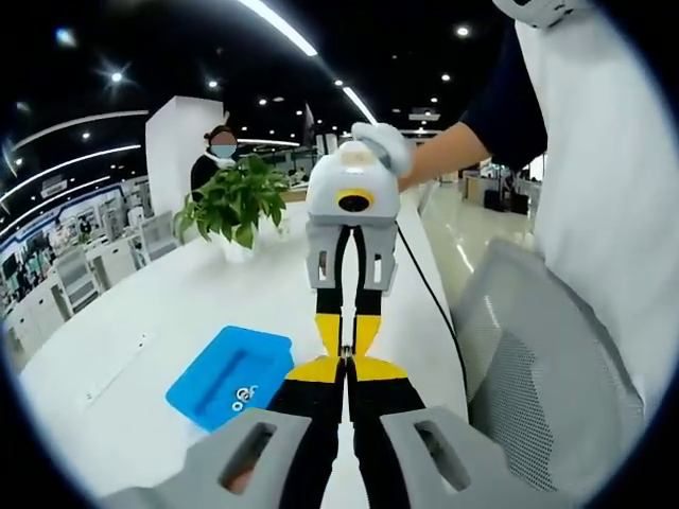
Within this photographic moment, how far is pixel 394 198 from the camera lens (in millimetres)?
169

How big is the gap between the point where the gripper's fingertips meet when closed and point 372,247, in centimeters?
10.7

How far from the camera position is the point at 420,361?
0.938ft

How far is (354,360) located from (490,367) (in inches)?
10.27

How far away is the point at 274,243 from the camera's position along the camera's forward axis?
2.767 ft

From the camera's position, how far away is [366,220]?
0.187 metres

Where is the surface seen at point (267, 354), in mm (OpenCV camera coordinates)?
(-117, 153, 305)

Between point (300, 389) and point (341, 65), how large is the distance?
4.052m

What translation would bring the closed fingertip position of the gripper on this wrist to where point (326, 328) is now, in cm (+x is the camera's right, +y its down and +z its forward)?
(-1.8, 0.2, 6.4)

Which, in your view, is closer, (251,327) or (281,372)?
(281,372)

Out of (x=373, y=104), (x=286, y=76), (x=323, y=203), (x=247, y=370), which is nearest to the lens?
(x=323, y=203)

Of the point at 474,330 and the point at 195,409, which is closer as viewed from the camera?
the point at 195,409

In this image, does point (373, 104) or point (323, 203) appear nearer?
point (323, 203)

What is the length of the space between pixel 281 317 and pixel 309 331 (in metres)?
0.074

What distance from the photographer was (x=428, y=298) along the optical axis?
1.414 ft

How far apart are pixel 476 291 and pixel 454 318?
0.067m

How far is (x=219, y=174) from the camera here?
0.628m

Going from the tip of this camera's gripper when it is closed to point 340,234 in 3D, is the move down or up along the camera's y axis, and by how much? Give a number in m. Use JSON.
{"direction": "up", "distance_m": 0.077}

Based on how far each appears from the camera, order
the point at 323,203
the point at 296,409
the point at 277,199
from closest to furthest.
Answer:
the point at 296,409, the point at 323,203, the point at 277,199

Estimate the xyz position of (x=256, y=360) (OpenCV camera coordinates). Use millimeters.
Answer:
(-138, 165, 305)

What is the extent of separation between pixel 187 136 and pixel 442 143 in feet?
11.728

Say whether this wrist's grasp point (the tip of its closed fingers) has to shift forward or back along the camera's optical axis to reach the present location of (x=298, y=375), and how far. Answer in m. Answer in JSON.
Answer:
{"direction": "back", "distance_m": 0.030}

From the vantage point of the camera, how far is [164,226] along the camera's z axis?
2039 mm

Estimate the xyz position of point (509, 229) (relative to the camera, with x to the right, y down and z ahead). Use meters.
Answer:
(3.171, -0.486, 3.421)

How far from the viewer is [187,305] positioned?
45.3 cm

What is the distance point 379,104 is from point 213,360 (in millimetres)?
5528

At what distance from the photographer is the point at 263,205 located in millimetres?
617
